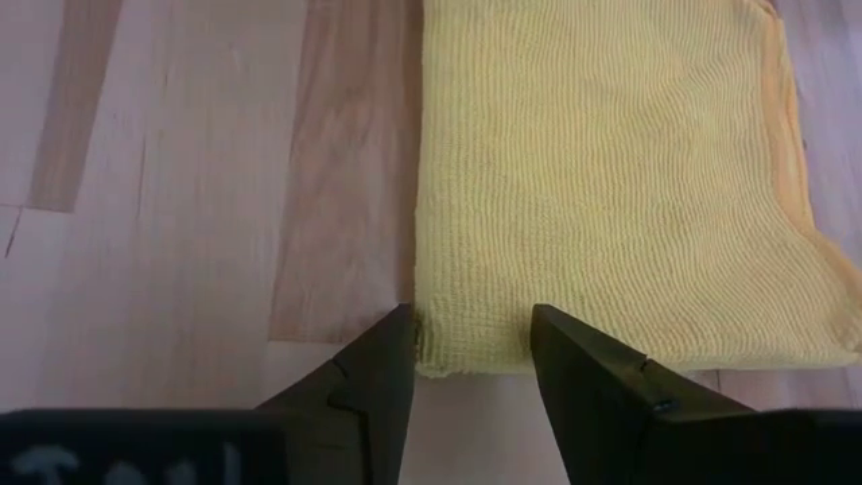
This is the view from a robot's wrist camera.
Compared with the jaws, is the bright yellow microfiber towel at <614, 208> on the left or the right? My answer: right.
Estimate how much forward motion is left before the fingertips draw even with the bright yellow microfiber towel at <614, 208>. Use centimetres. It's 3.5 cm.
